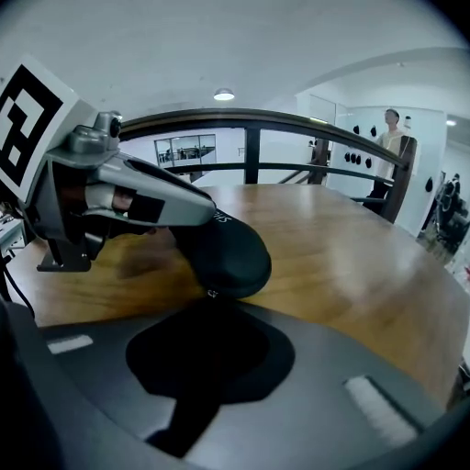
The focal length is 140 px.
The rounded case is approximately 6.5 cm in width.
The rounded case lies at roughly 10.8 cm from the camera.
